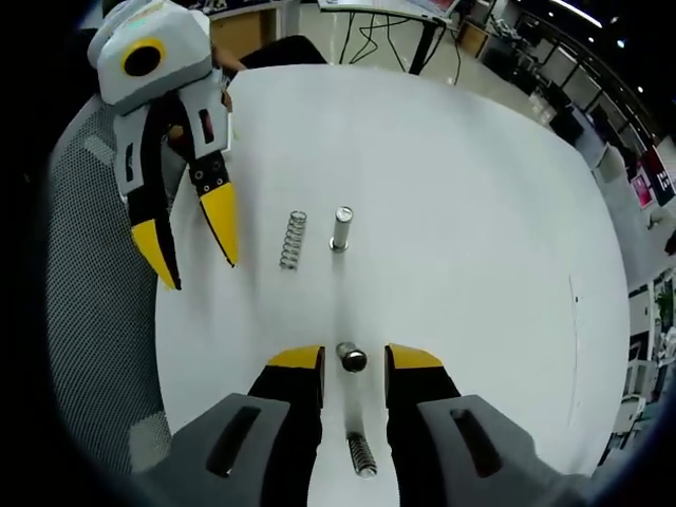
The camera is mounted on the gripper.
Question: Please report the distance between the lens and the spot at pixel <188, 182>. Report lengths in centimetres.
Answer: about 21.4 centimetres

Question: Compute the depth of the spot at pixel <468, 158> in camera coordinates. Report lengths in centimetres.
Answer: about 27.5 centimetres

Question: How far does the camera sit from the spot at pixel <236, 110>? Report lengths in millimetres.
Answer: about 264 millimetres

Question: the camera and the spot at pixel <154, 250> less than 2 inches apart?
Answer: no

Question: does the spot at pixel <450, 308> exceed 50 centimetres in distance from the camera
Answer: no

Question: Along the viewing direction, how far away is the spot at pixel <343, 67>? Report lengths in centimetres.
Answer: about 33.4 centimetres

